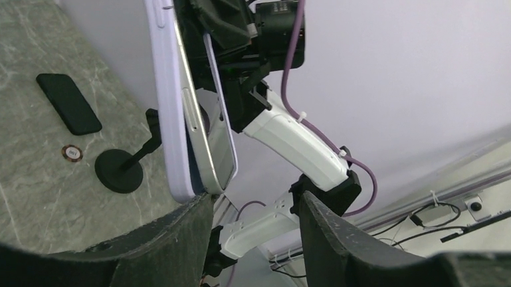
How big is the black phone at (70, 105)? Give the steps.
True size ≈ 15.4 cm
Edges: (50, 74), (89, 133)
Size in pixels = sqrt((89 - 50)^2 + (133 - 74)^2) = 71 px
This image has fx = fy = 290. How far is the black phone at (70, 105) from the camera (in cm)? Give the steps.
Distance = focal length * true size / size in pixels = 290 * 15.4 / 71 = 62.9 cm
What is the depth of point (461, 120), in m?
0.740
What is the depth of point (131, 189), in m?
0.654
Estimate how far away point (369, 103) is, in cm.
74.7
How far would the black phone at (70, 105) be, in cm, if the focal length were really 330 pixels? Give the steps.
Distance = focal length * true size / size in pixels = 330 * 15.4 / 71 = 71.6 cm
